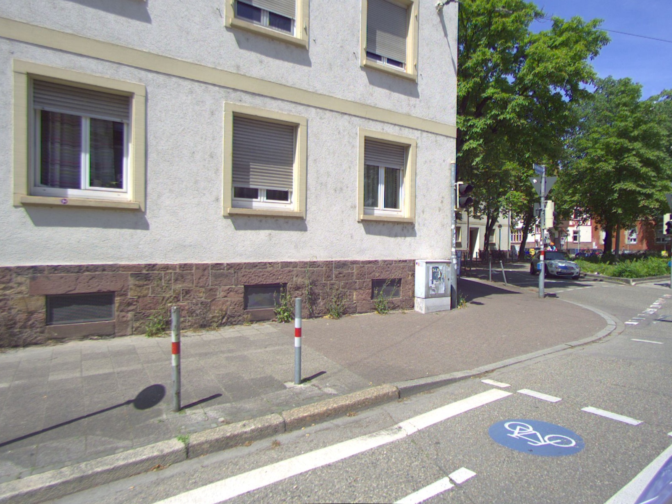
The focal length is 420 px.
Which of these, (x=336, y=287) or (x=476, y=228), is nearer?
(x=336, y=287)

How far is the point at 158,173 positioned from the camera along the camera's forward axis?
641 cm

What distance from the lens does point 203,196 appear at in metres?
6.80

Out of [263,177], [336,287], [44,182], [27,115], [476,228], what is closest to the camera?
[27,115]

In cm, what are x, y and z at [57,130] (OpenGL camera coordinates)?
(-400, 168, -614)

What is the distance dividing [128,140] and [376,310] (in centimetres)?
527

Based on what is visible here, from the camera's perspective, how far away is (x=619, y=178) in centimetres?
2348

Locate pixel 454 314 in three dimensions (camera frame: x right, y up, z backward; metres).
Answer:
(2.50, -1.26, -8.69)

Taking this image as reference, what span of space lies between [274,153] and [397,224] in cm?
299

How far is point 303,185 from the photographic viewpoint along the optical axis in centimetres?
767

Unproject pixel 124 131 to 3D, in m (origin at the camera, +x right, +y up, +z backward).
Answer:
(-3.15, 1.74, -6.34)

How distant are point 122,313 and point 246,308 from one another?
6.10ft

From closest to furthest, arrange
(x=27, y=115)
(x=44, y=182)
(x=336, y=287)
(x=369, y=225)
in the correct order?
(x=27, y=115), (x=44, y=182), (x=336, y=287), (x=369, y=225)

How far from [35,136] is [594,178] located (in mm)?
28332

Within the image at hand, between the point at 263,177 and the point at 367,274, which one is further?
the point at 367,274

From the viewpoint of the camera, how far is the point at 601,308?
36.6 feet

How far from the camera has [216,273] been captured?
22.5 feet

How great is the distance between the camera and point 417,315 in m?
8.52

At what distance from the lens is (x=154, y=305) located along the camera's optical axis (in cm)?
637

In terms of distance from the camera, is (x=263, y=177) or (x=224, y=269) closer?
(x=224, y=269)

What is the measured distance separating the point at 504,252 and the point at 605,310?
133 feet

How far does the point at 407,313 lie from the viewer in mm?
8581

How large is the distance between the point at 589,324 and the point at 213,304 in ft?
24.5
